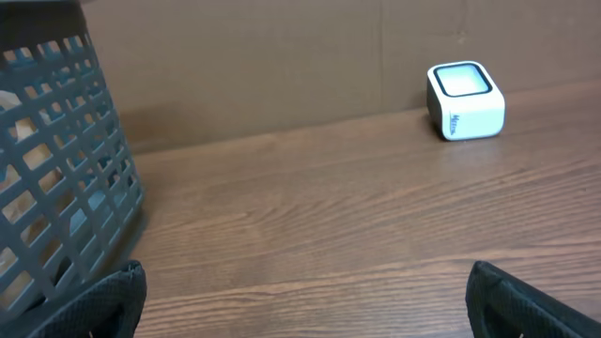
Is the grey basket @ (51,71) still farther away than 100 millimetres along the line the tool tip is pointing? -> yes
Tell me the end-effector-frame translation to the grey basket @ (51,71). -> Go 22.0 centimetres to the left, 3.3 centimetres up and 20.4 centimetres forward.
